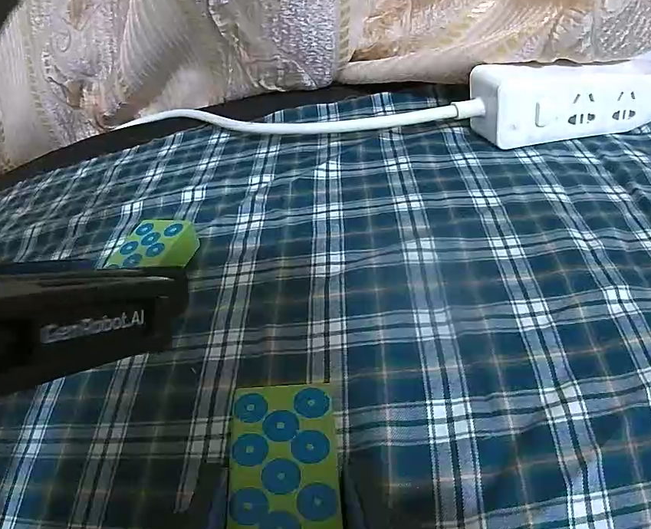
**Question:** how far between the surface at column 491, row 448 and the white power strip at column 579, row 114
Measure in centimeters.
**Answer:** 22.5

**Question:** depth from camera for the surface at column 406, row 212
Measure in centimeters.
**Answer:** 21.7

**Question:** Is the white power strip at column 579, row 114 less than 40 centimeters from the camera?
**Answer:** yes

